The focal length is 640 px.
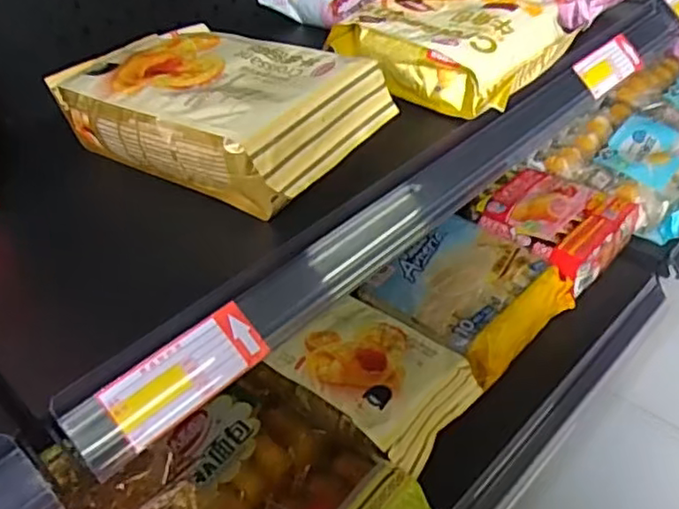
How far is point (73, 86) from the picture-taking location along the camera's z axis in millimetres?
516

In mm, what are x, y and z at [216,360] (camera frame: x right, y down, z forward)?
(-71, 61, 369)

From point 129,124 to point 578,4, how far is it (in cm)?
41.2

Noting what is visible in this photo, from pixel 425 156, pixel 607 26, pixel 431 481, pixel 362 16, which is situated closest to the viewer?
pixel 425 156

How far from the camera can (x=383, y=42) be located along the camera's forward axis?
54.0 cm

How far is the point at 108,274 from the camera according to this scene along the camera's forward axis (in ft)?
1.895

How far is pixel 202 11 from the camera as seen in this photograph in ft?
2.250

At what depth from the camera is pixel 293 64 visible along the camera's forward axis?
495 millimetres

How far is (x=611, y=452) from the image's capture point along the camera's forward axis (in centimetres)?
73.7

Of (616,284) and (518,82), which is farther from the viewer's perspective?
(616,284)

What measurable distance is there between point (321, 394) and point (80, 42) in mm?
407

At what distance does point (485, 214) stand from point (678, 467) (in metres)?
0.367

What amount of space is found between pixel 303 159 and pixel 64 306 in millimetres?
246

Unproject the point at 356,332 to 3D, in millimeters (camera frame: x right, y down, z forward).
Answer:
(19, 85, 697)

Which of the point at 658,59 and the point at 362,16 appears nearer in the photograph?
the point at 362,16

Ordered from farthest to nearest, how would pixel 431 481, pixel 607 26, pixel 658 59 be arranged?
pixel 658 59
pixel 431 481
pixel 607 26

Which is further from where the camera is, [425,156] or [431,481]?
[431,481]

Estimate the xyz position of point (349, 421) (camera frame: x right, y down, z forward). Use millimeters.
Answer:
(10, 164, 626)

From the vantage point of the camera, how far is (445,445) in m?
0.854

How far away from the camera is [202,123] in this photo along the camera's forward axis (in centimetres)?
43.1

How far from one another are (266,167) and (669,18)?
0.510 metres

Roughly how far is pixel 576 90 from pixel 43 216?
476 millimetres

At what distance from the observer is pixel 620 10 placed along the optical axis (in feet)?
2.174
